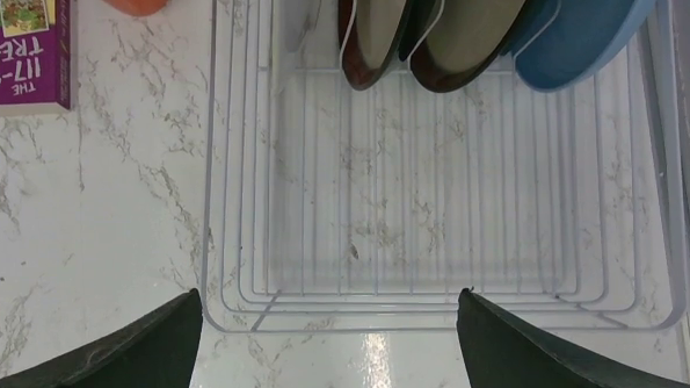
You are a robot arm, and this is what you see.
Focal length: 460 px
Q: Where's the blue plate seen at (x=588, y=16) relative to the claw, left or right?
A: Right, no doubt.
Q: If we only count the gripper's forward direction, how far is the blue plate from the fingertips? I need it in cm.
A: About 22.6 centimetres along the axis.
